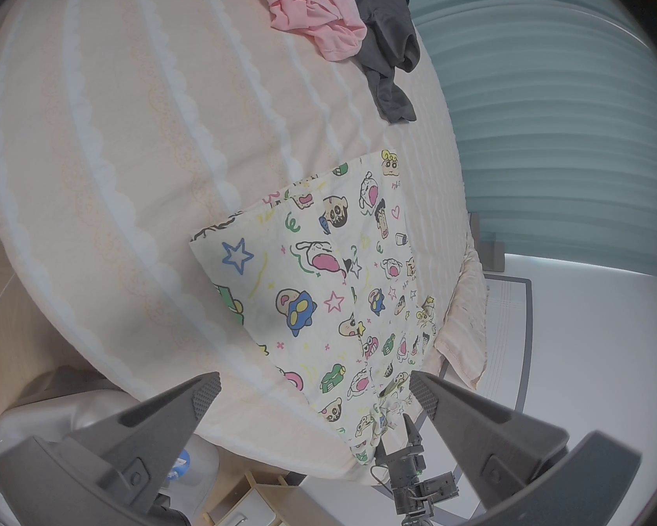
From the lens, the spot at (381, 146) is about 31.5 cm away.
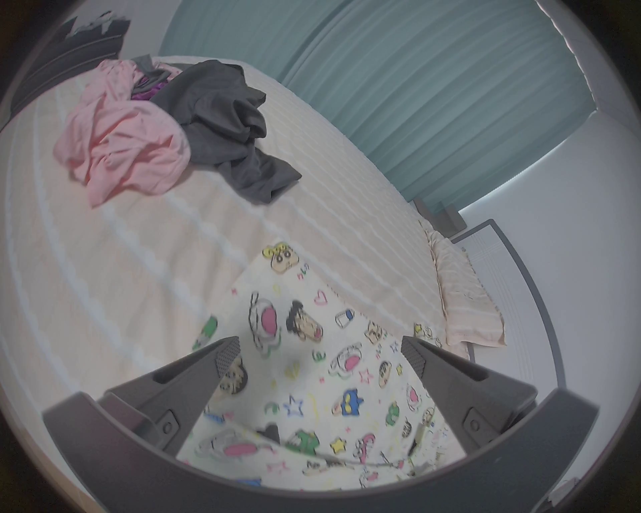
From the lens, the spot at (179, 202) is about 18.1 cm away.
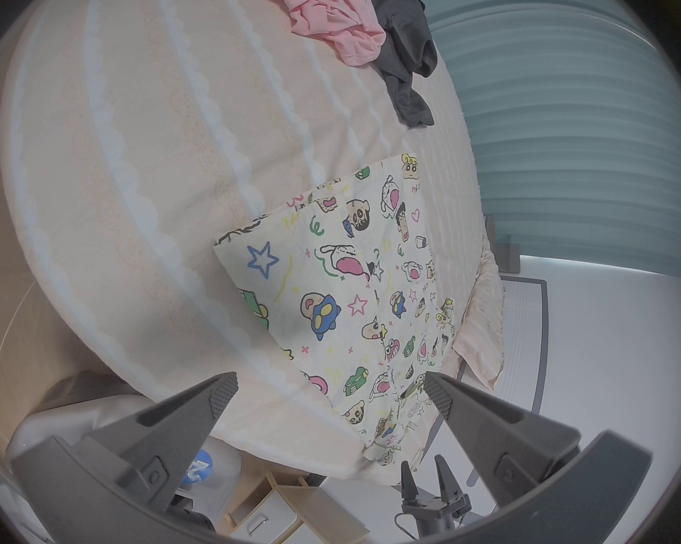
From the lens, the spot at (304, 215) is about 16.4 cm away.
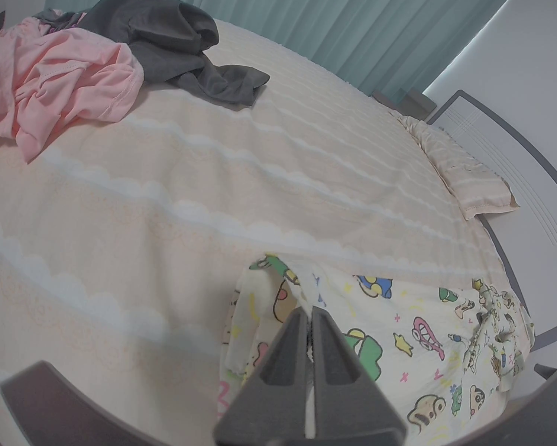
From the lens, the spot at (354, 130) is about 37.5 cm away.
